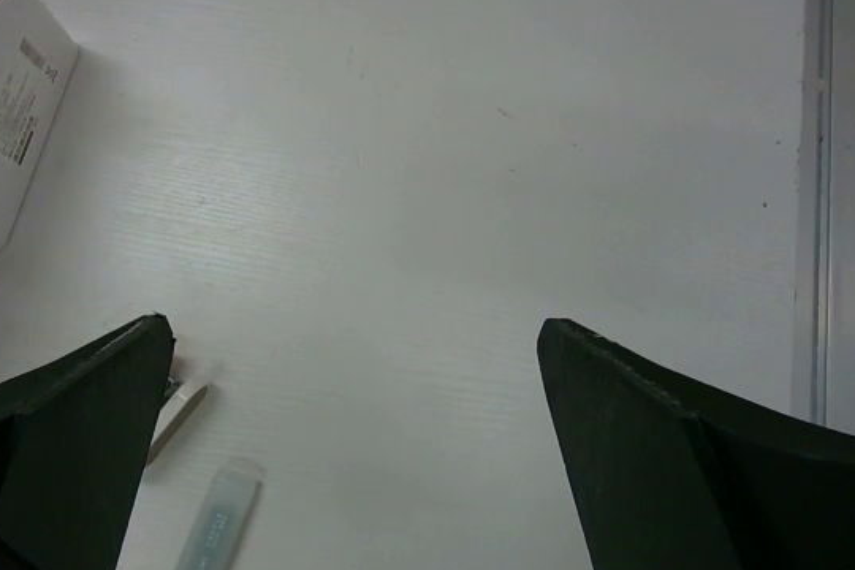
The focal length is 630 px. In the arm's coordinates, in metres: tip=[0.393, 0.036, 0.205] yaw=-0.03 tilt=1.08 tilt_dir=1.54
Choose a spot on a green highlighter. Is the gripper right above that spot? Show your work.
Green highlighter: at (214, 539)
Spot straight below the gripper: (360, 361)
Error right in the image ≈ -0.076 m
Error up in the image ≈ -0.091 m
Image right, in the arm's axes = (cos(yaw), sin(yaw)) = (cos(-0.03), sin(-0.03)) = (1.000, -0.030)
Image up, in the arm's axes = (-sin(yaw), cos(yaw)) = (0.030, 1.000)
Move = error right * image right + error up * image up = -0.076 * (1.000, -0.030) + (-0.091) * (0.030, 1.000) = (-0.079, -0.089) m
Target = tip + move = (0.393, 0.036) + (-0.079, -0.089) = (0.314, -0.053) m
Length of the move = sqrt((-0.079)^2 + (-0.089)^2) = 0.119 m
Lined up (within 0.02 m)? 0.119 >= 0.02, so no
